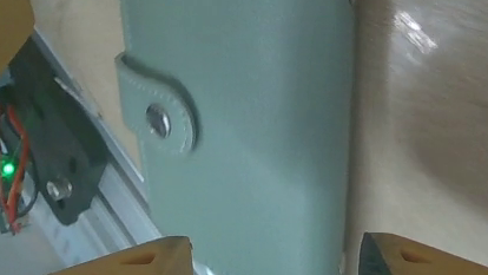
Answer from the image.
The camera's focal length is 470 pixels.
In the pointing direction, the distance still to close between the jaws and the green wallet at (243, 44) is 3.2 cm.
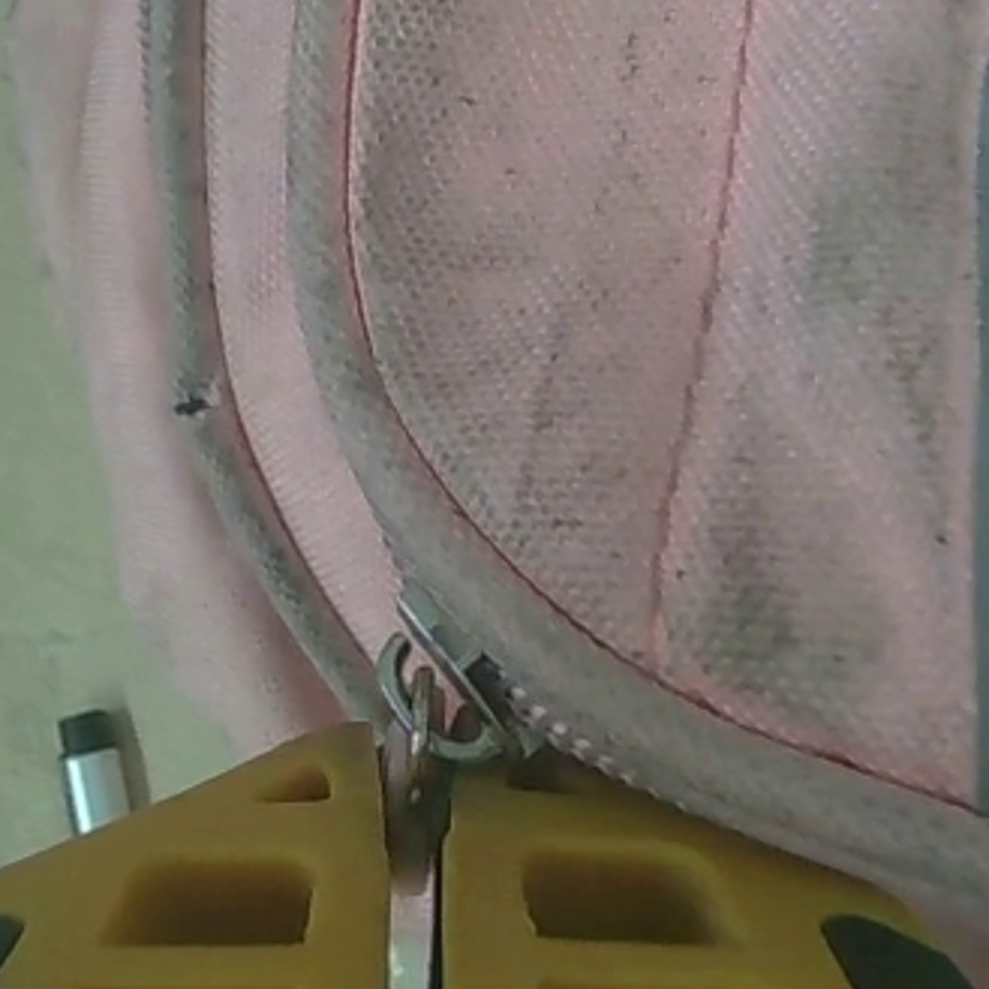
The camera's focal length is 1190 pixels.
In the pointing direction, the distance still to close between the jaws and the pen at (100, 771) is 9.0 cm.
